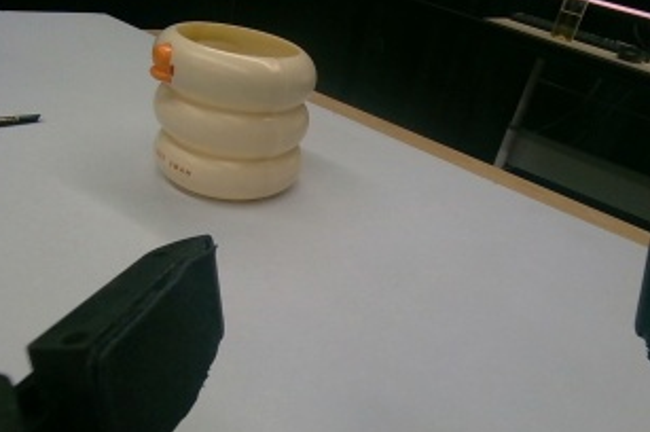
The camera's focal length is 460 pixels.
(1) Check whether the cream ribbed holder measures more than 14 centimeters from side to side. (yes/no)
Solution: no
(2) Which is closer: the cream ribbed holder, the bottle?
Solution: The cream ribbed holder, it seems.
